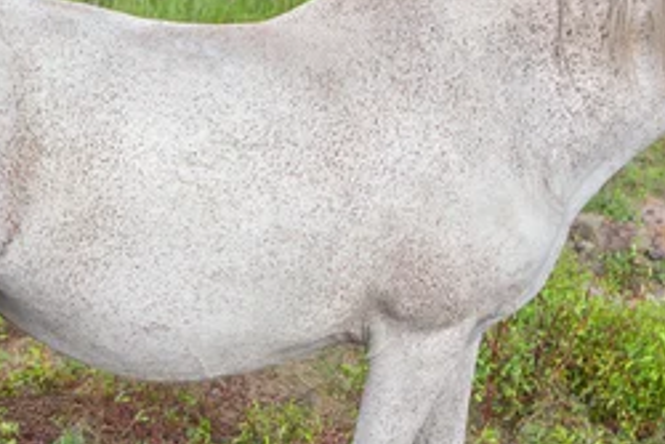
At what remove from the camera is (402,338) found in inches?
117

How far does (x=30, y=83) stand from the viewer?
2.80 meters

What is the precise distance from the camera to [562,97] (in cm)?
303

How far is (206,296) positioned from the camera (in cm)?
284

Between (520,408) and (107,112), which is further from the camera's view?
(520,408)

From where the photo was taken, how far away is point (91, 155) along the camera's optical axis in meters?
2.77

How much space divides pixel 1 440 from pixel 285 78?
1.89 meters

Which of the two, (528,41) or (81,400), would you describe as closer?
(528,41)

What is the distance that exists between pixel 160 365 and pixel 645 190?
4959 mm

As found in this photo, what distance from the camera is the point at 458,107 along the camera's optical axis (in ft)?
9.76

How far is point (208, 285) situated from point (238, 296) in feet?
0.23

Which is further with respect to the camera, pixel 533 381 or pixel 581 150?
pixel 533 381

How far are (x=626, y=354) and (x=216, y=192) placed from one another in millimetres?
2451

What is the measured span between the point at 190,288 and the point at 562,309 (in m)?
2.46

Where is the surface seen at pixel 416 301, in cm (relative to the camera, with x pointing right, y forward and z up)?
(18, 291, -18)

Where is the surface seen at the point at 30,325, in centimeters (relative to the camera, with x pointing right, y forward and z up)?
(-70, 298, -24)

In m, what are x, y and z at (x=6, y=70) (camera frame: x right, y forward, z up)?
(-0.71, 2.79, 0.33)

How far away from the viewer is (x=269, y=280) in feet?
9.40

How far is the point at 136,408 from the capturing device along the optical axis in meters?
4.53

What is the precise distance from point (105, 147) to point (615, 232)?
415cm

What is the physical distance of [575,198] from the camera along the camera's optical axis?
3.12m
